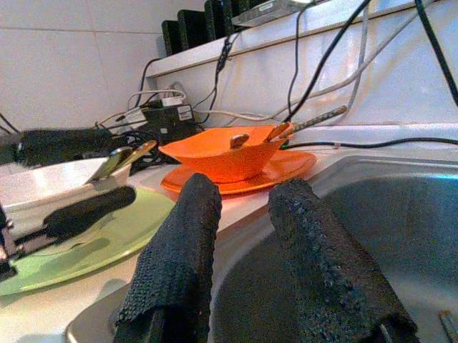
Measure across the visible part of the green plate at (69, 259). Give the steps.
Physical span ≈ 16.4 cm
Edge pixels: (14, 293), (170, 200)
Span in pixels = √((170 - 14)² + (293 - 200)²) = 182 px
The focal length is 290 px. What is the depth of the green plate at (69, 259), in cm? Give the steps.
Distance from the camera = focal length · physical span / span in pixels = 290 · 16.4 / 182 = 26.1 cm
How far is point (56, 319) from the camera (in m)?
0.181
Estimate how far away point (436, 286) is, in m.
0.355
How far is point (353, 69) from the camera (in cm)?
44.7
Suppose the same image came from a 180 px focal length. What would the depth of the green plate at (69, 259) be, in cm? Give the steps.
Distance from the camera = focal length · physical span / span in pixels = 180 · 16.4 / 182 = 16.2 cm
